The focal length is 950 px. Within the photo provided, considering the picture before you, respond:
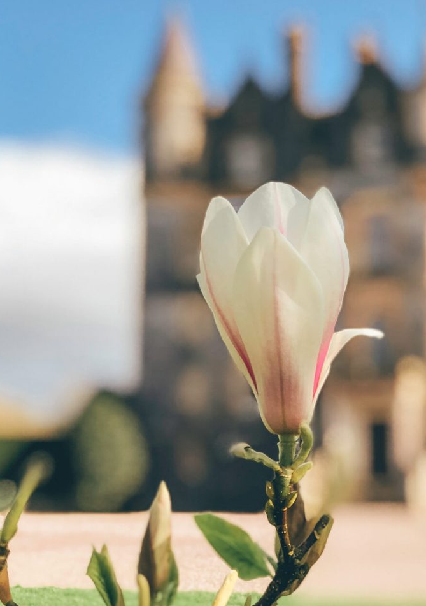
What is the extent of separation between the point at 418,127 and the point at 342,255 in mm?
23330

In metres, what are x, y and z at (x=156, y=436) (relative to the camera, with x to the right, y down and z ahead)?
(-1.31, 3.08, 22.04)

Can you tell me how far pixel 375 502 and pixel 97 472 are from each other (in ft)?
25.6

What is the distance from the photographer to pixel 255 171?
951 inches

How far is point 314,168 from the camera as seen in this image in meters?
23.6

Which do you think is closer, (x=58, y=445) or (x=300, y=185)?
(x=58, y=445)

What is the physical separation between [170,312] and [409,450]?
21.1 feet

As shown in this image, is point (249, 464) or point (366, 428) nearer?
point (249, 464)

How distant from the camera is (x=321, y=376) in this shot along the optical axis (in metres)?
0.56

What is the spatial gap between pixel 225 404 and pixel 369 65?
9.04 m

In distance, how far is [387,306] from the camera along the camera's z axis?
2254cm

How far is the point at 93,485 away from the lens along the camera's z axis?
50.8 feet

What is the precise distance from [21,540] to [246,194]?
23.7 m

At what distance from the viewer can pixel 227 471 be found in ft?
69.4

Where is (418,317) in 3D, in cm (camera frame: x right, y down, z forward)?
(477, 33, 2217)

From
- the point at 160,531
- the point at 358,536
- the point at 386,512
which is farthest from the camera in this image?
the point at 386,512

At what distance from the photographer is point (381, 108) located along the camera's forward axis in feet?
76.8

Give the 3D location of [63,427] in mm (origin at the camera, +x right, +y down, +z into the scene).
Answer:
(-2804, 2327, 17859)

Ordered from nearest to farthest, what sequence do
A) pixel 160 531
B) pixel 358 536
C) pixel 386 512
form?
pixel 160 531
pixel 358 536
pixel 386 512

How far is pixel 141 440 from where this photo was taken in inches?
709

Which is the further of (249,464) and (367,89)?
(367,89)

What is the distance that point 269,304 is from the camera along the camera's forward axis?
520 millimetres

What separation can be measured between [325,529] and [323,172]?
2330 centimetres
